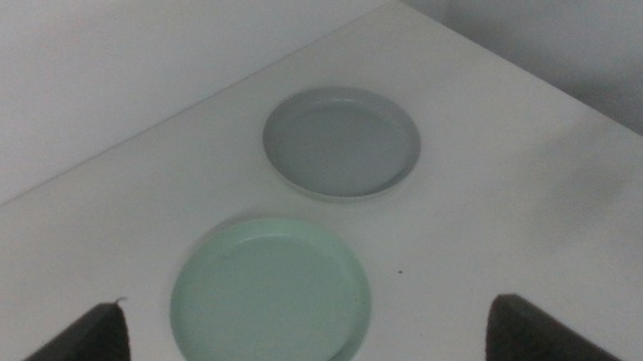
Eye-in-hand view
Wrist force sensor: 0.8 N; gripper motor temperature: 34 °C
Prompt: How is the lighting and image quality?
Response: The lighting is dim and the image looks a little soft.

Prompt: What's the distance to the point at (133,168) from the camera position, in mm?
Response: 693 millimeters

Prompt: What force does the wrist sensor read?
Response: 0.8 N

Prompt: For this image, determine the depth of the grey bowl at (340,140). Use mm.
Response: 732 millimeters

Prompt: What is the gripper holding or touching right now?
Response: The gripper isn't holding anything; its fingers are apart and empty.

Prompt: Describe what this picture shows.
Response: Two round, shallow dishes, one pale green and one grey, sit on a plain whitish surface, with dark gripper fingers showing at the bottom corners.

